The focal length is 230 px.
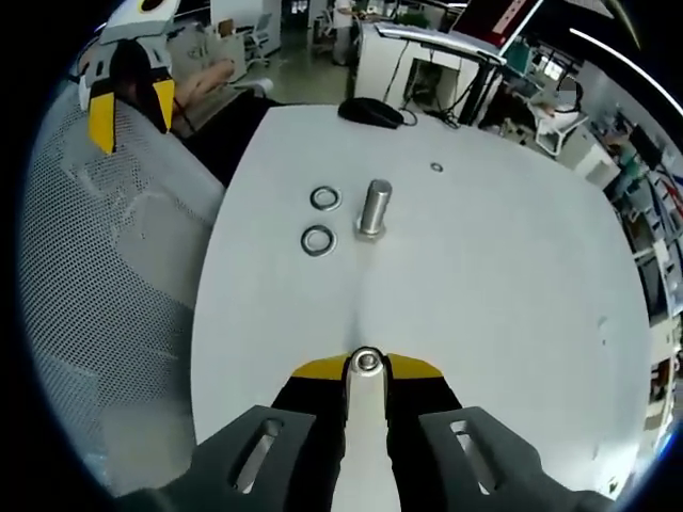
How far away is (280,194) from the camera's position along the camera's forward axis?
0.246 metres

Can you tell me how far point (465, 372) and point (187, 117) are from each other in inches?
36.42

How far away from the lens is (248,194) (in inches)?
9.57

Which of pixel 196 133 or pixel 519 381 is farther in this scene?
pixel 196 133

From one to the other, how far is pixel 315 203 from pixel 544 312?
1.045ft

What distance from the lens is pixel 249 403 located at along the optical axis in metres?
0.146

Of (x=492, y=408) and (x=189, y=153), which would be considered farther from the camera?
(x=189, y=153)

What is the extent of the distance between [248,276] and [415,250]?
17.0cm

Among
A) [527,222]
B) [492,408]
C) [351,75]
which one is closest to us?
[492,408]

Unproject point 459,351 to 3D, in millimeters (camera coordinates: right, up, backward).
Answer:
(96, -89, -186)

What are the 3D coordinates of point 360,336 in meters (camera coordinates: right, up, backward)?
(0.002, -0.068, -0.185)

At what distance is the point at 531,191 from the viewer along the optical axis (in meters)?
0.322

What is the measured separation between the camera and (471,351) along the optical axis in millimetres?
186

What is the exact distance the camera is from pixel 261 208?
9.24 inches

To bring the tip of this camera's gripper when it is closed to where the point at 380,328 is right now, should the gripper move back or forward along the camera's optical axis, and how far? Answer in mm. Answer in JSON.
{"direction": "forward", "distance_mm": 62}

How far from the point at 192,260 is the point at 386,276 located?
224 millimetres

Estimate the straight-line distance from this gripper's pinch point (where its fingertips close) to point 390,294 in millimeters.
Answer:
82

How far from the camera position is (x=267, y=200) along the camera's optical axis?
0.790 feet

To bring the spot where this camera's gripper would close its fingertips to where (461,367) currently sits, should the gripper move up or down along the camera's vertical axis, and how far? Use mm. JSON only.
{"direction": "down", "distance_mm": 48}

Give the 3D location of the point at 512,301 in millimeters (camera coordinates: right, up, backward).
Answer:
(180, -51, -215)

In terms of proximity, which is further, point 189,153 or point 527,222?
point 527,222

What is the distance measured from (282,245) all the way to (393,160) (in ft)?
0.629

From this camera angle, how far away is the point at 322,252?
0.216m

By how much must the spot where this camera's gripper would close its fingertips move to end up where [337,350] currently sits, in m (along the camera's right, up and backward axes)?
(-0.028, -0.023, -0.050)

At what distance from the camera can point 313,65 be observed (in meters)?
2.453

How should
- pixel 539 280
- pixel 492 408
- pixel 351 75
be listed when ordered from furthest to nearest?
pixel 351 75, pixel 539 280, pixel 492 408

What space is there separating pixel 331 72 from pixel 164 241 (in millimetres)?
3297
